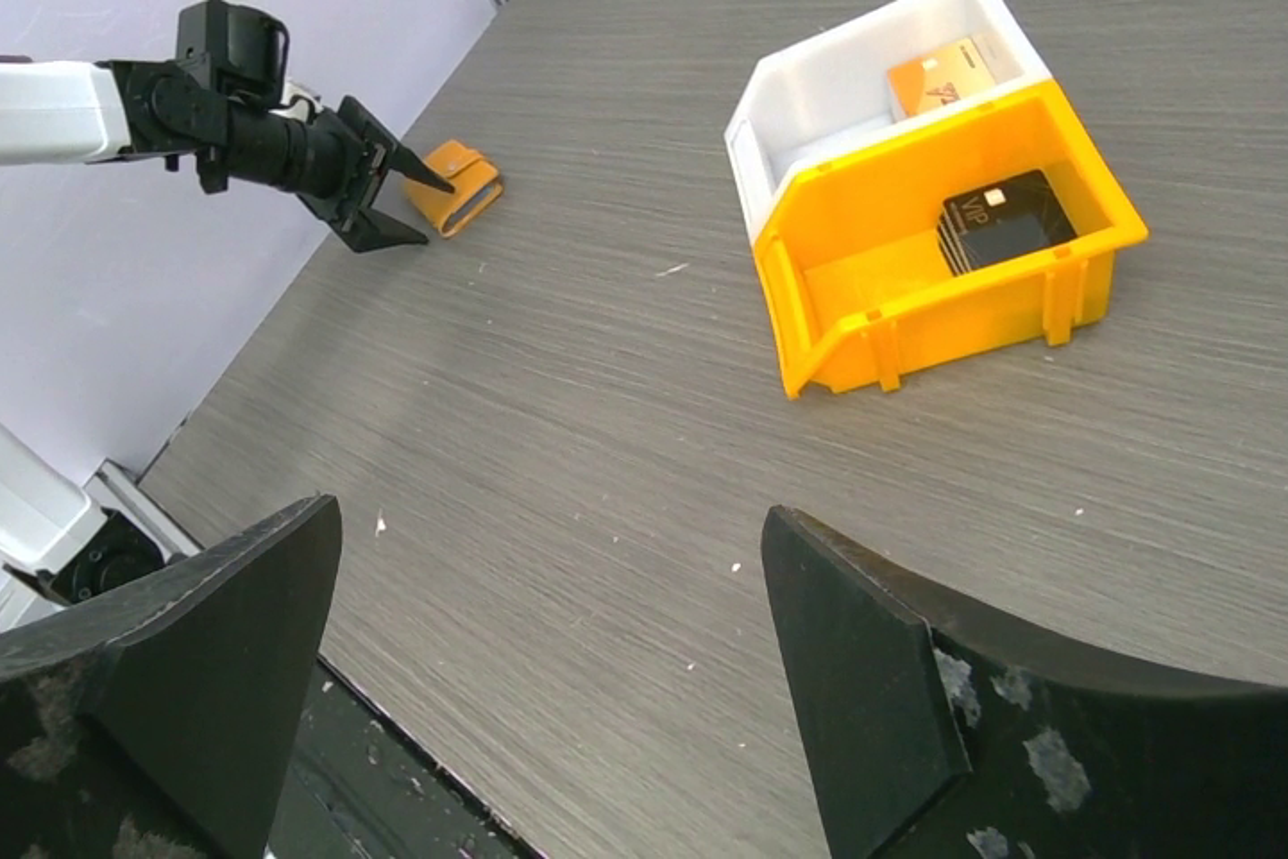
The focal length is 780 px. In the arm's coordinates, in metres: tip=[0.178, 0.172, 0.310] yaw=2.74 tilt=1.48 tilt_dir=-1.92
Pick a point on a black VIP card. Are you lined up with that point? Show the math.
Black VIP card: pixel (1004, 222)
Going straight down, the gripper lands at: (834, 773)
Error right in the image ≈ 0.152 m
Error up in the image ≈ 0.273 m
Image right, in the arm's axes = (cos(yaw), sin(yaw)) = (cos(2.74), sin(2.74)) = (-0.920, 0.391)
Image up, in the arm's axes = (-sin(yaw), cos(yaw)) = (-0.391, -0.920)
Move = error right × image right + error up × image up = 0.152 × (-0.920, 0.391) + 0.273 × (-0.391, -0.920) = (-0.247, -0.192) m
Goal = tip + move = (0.178, 0.172) + (-0.247, -0.192) = (-0.069, -0.020) m
Length of the move = √((-0.247)² + (-0.192)²) = 0.313 m
Lined up (within 0.02 m)? 0.313 ≥ 0.02, so no
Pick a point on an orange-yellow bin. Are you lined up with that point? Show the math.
Orange-yellow bin: pixel (879, 317)
Going straight down, the gripper lands at: (834, 773)
Error right in the image ≈ 0.074 m
Error up in the image ≈ 0.200 m
Image right, in the arm's axes = (cos(yaw), sin(yaw)) = (cos(2.74), sin(2.74)) = (-0.920, 0.391)
Image up, in the arm's axes = (-sin(yaw), cos(yaw)) = (-0.391, -0.920)
Move = error right × image right + error up × image up = 0.074 × (-0.920, 0.391) + 0.200 × (-0.391, -0.920) = (-0.146, -0.155) m
Goal = tip + move = (0.178, 0.172) + (-0.146, -0.155) = (0.032, 0.017) m
Length of the move = √((-0.146)² + (-0.155)²) = 0.213 m
Lined up (within 0.02 m)? 0.213 ≥ 0.02, so no
